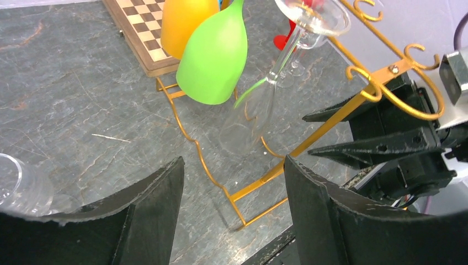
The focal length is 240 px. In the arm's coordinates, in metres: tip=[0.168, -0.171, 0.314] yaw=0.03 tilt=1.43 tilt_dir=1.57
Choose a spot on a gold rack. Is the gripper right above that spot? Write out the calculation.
Gold rack: at (400, 68)
Spot straight below the gripper: (187, 236)
Error right in the image ≈ 0.142 m
Error up in the image ≈ 0.095 m
Image right, in the arm's axes = (cos(yaw), sin(yaw)) = (cos(0.03), sin(0.03)) = (1.000, 0.030)
Image up, in the arm's axes = (-sin(yaw), cos(yaw)) = (-0.030, 1.000)
Move = error right * image right + error up * image up = 0.142 * (1.000, 0.030) + 0.095 * (-0.030, 1.000) = (0.139, 0.099) m
Goal = tip + move = (0.168, -0.171) + (0.139, 0.099) = (0.307, -0.072) m
Distance to move = sqrt(0.139^2 + 0.099^2) = 0.171 m
Lined up (within 0.02 m)? 0.171 >= 0.02, so no
